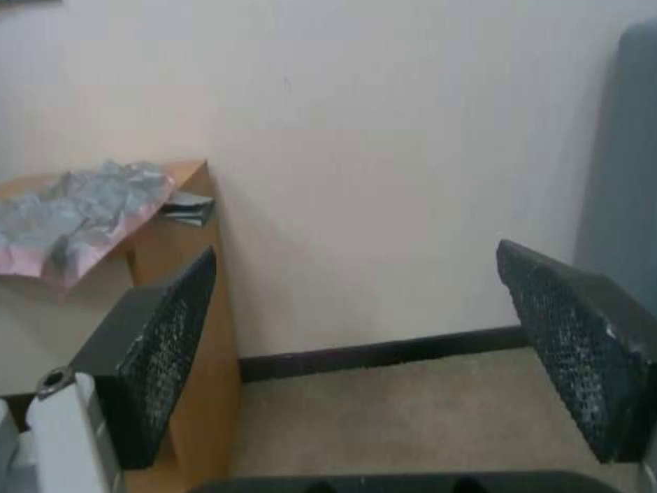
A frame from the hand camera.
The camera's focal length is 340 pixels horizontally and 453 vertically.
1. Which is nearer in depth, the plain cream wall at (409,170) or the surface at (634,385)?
the surface at (634,385)
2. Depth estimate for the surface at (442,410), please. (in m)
0.76 meters
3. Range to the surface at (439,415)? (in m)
0.75 meters
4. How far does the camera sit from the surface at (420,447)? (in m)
0.70 meters
